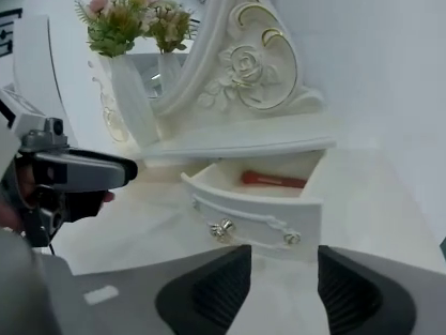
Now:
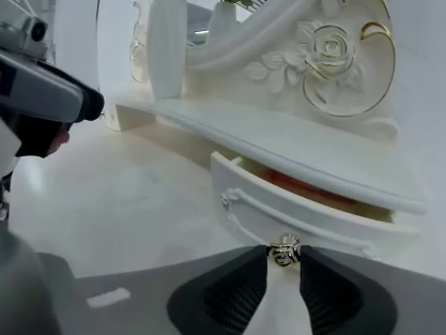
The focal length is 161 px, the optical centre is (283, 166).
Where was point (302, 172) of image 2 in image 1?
[241, 152]
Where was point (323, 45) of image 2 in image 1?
[239, 64]
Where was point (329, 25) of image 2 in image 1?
[238, 47]
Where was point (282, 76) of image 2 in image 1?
[224, 96]
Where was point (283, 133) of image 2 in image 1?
[233, 135]
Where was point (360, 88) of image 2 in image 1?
[279, 81]
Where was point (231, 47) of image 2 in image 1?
[181, 89]
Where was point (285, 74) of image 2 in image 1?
[225, 94]
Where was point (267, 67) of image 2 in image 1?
[212, 94]
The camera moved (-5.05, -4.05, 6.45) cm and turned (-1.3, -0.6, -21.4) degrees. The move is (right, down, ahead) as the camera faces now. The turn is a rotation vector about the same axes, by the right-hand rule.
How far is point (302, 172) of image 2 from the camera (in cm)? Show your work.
Match in image 1: (241, 152)
Lens distortion: small
With the camera's turn undone = (241, 152) rotated by (1.3, 0.6, 21.4) degrees = (251, 134)
Shift in x = 251 - 302 = -51 px
Pixels from centre = 251 - 283 = -32 px
Depth = (focal length × move right - pixels from centre × move ahead) / shift = (161 × (-5.05) - (-32) × 6.45) / (-51) = (-813.05 - (-206.4)) / (-51) = -606.65 / (-51) = 11.9 cm
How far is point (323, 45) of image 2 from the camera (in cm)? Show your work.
Match in image 1: (239, 64)
Lens distortion: too large to triangulate
Estimated depth ≈ 16.9 cm
